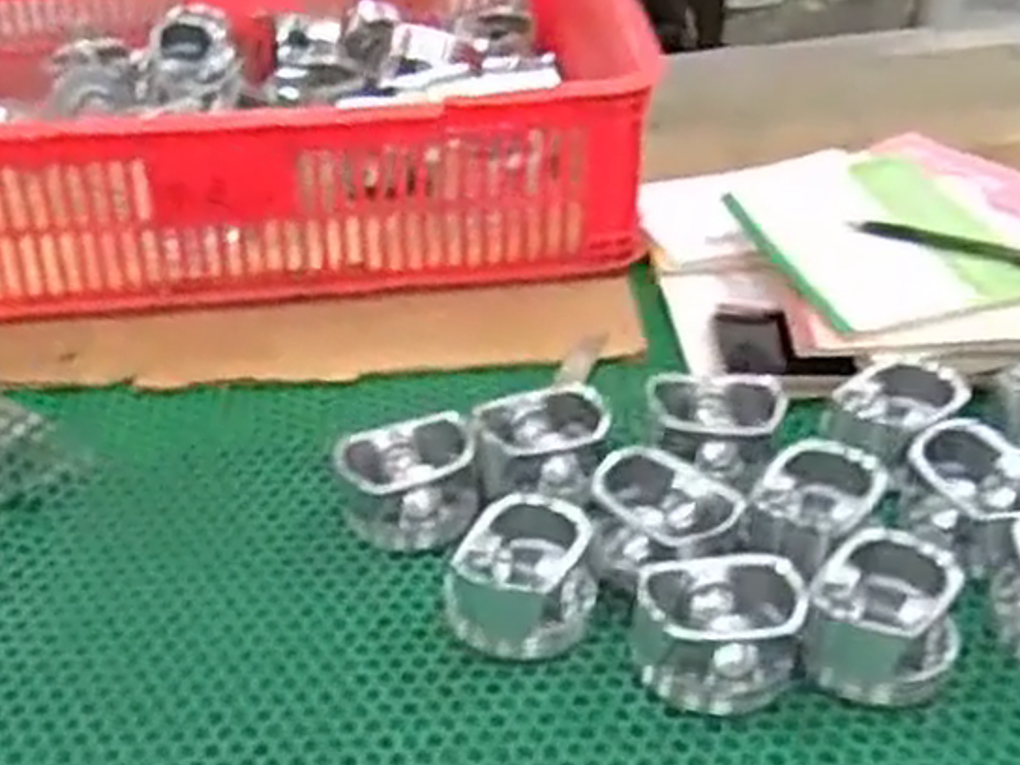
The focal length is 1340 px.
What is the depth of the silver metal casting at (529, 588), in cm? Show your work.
Edges: (519, 494), (519, 662)
Physical size ≈ 8.6 cm
Size in pixels = 662 - 494 = 168 px
Depth = focal length * physical size / size in pixels = 1340 * 8.6 / 168 = 68.6 cm
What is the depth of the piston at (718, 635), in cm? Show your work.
Edges: (630, 628), (802, 628)
Physical size ≈ 8.3 cm
Size in pixels = 802 - 630 = 172 px
Depth = focal length * physical size / size in pixels = 1340 * 8.3 / 172 = 64.7 cm
